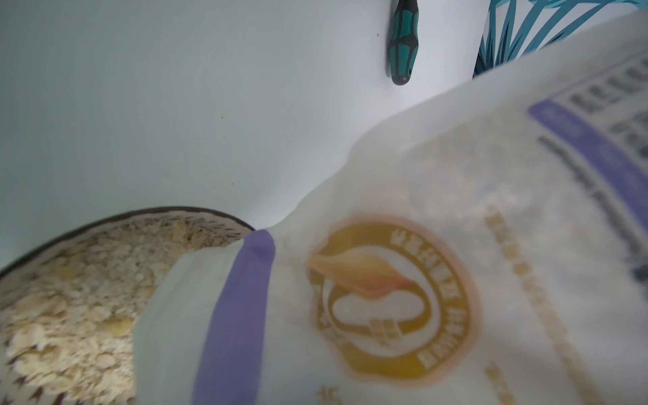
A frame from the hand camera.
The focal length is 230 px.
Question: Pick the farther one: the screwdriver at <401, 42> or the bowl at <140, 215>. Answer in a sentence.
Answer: In terms of distance to the camera, between the screwdriver at <401, 42> and the bowl at <140, 215> the larger belongs to the screwdriver.

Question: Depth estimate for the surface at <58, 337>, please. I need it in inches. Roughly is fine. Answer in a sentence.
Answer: Relative to the camera, the surface at <58, 337> sits at a depth of 4 inches.

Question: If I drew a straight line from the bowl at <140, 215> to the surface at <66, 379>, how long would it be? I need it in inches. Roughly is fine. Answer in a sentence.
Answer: Measured in 3D, the distance from the bowl at <140, 215> to the surface at <66, 379> is 3 inches.

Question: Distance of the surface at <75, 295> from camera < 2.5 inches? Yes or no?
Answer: no

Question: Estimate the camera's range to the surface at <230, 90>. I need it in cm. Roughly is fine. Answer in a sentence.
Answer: The z-distance from the camera to the surface at <230, 90> is 14 centimeters.

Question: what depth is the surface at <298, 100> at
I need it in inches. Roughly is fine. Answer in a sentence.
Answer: The distance from the camera to the surface at <298, 100> is 7 inches.

